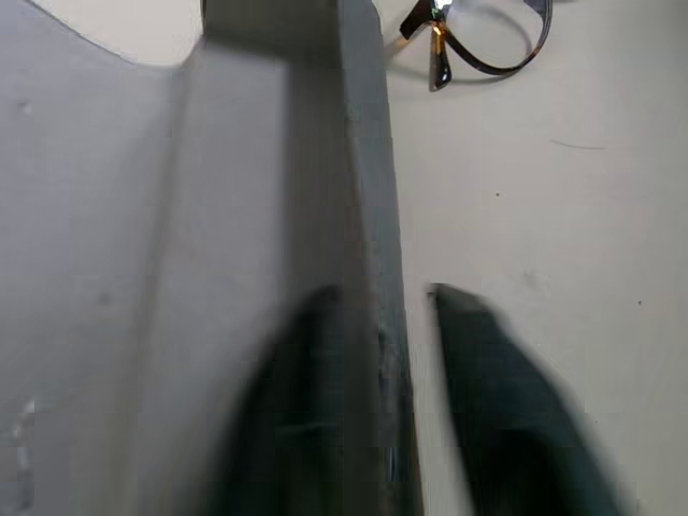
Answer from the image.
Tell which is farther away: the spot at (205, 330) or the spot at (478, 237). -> the spot at (478, 237)
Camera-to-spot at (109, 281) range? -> roughly 10.9 cm
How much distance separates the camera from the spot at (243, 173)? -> roughly 11.9 cm
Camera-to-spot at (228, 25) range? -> roughly 13.2 cm
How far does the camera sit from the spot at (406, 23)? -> roughly 16.1 cm
